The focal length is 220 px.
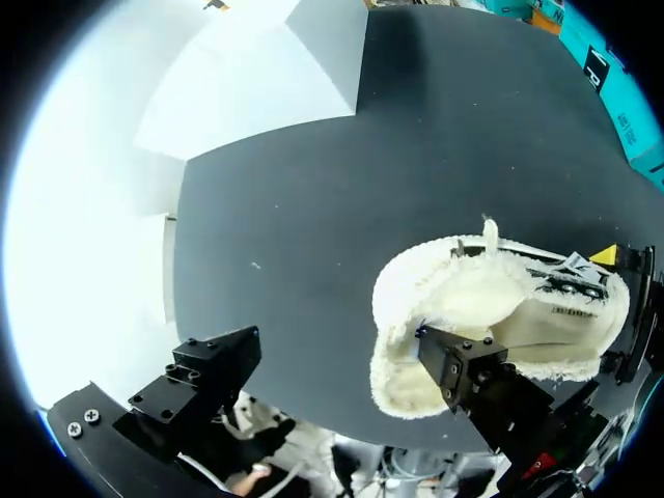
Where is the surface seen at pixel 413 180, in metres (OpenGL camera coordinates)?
(0.071, 0.070, -0.188)

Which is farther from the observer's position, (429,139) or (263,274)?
(263,274)

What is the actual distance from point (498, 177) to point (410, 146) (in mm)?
92

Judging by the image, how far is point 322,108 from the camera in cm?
19.5

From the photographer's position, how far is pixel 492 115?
15.1 cm

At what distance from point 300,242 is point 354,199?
0.074 m

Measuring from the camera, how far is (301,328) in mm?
234

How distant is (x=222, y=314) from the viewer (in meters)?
0.295

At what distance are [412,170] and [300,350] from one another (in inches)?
8.92

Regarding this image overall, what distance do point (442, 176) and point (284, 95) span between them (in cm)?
17.1

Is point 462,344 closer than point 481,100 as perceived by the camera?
Yes

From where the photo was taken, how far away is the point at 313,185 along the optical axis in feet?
0.757

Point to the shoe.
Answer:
[498, 311]

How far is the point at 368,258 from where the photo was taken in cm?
20.5

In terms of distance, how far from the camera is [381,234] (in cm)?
20.0

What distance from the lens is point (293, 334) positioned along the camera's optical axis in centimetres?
23.9

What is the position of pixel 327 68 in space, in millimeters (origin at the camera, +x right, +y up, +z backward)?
(-9, 157, -135)

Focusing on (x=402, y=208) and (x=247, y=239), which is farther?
(x=247, y=239)
